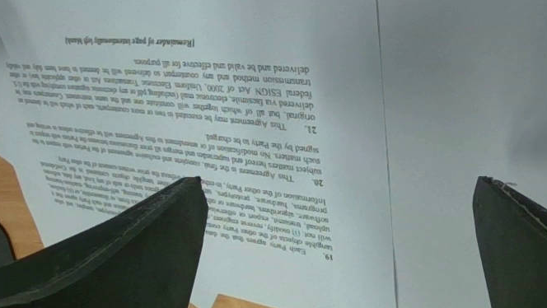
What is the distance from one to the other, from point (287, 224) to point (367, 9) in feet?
0.314

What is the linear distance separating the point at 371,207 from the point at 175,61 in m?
0.092

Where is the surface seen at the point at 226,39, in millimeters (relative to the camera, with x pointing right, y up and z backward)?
(-16, 40, -190)

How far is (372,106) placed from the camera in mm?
172

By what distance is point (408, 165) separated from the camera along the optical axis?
0.175m

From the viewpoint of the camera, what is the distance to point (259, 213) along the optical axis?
0.725 ft

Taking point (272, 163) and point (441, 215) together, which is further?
point (272, 163)

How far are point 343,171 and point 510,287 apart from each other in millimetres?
85

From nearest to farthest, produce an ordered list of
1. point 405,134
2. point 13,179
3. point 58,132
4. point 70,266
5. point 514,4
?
point 70,266 → point 514,4 → point 405,134 → point 58,132 → point 13,179

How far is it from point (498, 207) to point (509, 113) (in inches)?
1.63

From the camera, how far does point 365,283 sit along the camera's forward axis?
20.9 centimetres

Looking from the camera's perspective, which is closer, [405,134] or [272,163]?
[405,134]

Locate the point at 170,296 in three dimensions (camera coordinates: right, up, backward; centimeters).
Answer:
(-2.3, -3.2, -12.5)

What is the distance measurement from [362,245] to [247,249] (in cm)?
5.7

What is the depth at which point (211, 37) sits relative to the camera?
0.632ft

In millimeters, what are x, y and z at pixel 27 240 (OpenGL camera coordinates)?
(-141, -50, -329)

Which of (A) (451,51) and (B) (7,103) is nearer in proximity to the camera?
(A) (451,51)

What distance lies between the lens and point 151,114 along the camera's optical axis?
227mm

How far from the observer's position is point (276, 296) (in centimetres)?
23.9

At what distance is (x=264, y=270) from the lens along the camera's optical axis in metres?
0.236

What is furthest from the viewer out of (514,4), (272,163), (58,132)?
(58,132)

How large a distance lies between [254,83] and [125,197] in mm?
104

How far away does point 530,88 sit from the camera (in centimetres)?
14.3
